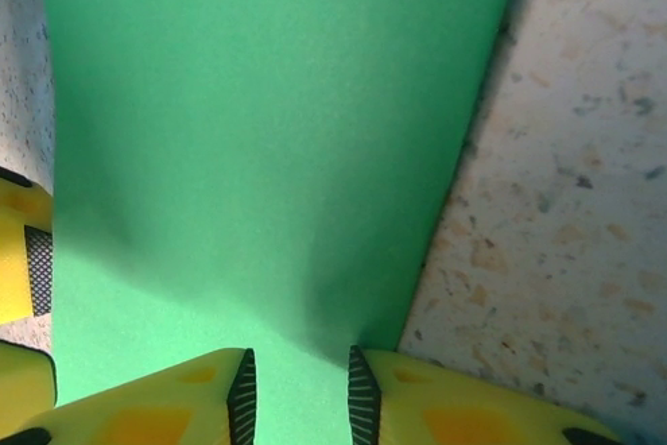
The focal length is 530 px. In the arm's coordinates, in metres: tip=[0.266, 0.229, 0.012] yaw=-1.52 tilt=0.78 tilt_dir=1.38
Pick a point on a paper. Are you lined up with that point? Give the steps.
Paper: at (266, 78)
Going straight down, the gripper lands at: (328, 357)
Offset right in the image ~ -0.013 m
Offset up in the image ~ 0.051 m
Image right, in the arm's axes = (cos(yaw), sin(yaw)) = (cos(-1.52), sin(-1.52)) = (0.051, -0.999)
Image up, in the arm's axes = (-sin(yaw), cos(yaw)) = (0.999, 0.051)
Move = offset right * image right + offset up * image up = -0.013 * (0.051, -0.999) + 0.051 * (0.999, 0.051) = (0.050, 0.016) m
Target = tip + move = (0.266, 0.229) + (0.050, 0.016) = (0.316, 0.245) m
Length of the move = sqrt(0.050**2 + 0.016**2) = 0.052 m
Lined up (within 0.02 m)? 0.052 >= 0.02, so no
